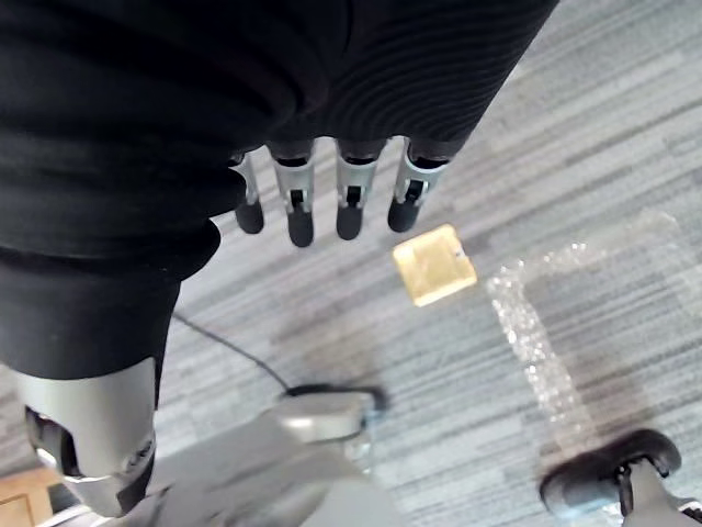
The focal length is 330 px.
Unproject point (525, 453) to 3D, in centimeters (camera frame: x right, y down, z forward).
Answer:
(27.9, 27.0, 50.1)

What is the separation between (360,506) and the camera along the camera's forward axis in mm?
177

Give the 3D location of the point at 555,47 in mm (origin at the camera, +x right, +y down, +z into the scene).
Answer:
(386, -412, 594)

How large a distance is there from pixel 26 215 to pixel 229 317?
653 mm

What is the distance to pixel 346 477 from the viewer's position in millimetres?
189

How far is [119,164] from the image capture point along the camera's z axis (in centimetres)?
5.1

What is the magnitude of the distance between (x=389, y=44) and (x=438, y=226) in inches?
21.71

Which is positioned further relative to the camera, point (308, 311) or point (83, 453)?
point (308, 311)

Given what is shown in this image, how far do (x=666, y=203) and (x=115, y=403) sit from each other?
2.397ft

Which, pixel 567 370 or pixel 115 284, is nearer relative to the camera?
pixel 115 284

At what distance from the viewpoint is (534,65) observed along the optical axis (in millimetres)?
598

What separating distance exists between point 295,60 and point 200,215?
42 mm

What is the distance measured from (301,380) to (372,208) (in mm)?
349

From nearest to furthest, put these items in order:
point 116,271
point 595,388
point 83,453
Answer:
1. point 116,271
2. point 83,453
3. point 595,388

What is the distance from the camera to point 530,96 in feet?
1.94

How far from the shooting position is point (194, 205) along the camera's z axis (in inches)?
2.59

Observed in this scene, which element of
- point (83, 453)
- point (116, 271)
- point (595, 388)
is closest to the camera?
point (116, 271)

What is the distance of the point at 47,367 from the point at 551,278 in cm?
62.0

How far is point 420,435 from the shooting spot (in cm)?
54.3

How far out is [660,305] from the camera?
502 millimetres

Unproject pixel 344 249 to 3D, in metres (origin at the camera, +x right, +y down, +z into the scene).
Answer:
(0.006, -0.050, 0.632)

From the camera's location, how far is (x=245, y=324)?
2.202ft
